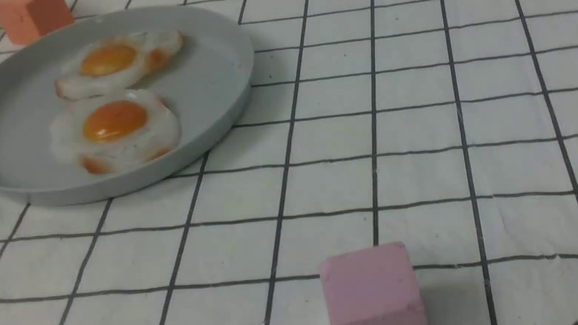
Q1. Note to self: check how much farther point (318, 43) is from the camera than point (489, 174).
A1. About 128 mm.

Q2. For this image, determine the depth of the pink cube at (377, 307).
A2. About 238 mm.

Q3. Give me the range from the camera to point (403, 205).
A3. About 326 mm.

